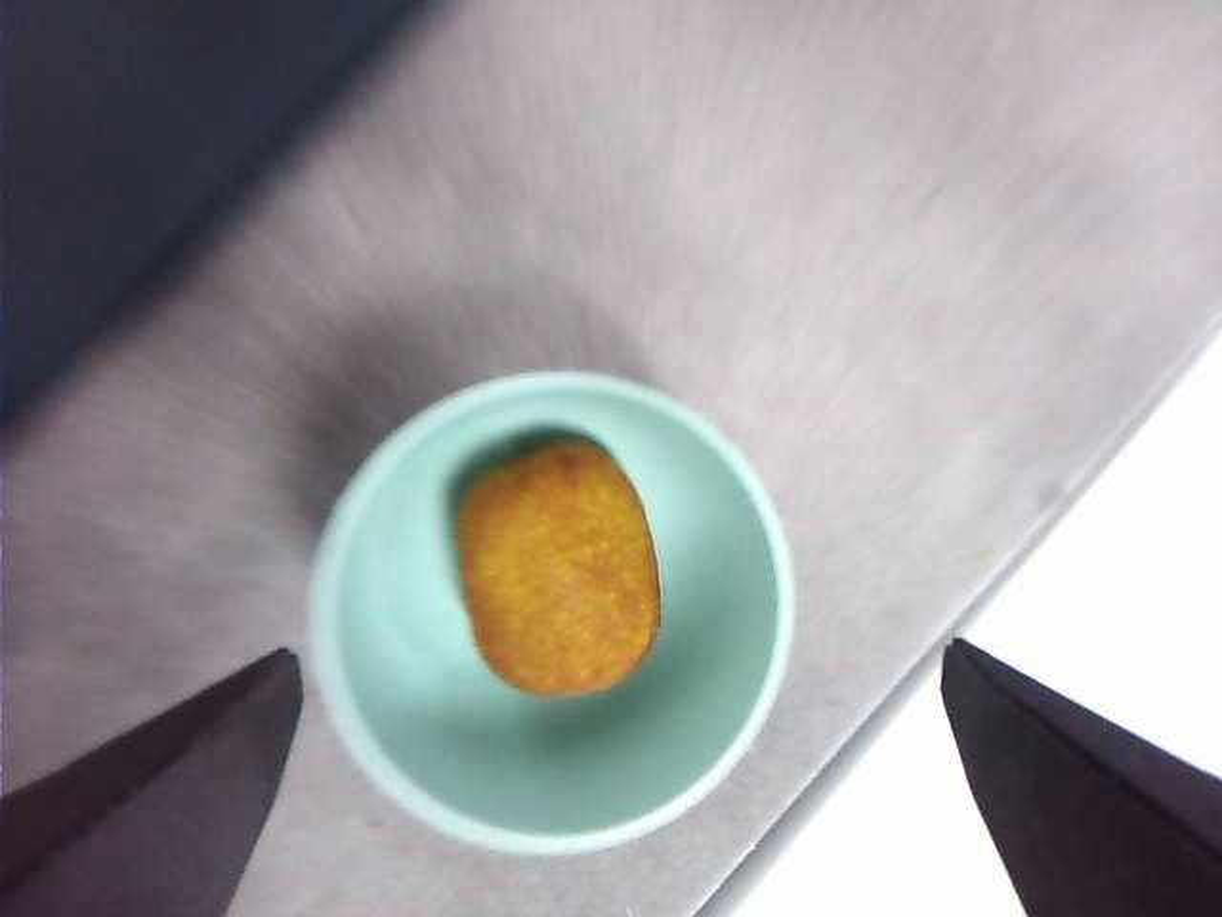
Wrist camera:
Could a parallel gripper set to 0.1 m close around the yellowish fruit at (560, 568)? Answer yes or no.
yes
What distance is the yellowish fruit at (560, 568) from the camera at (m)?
0.231 m
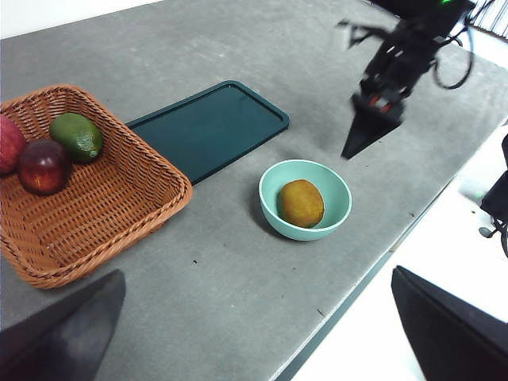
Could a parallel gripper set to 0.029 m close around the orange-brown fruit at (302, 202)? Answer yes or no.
no
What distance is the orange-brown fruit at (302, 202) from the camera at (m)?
0.466 m
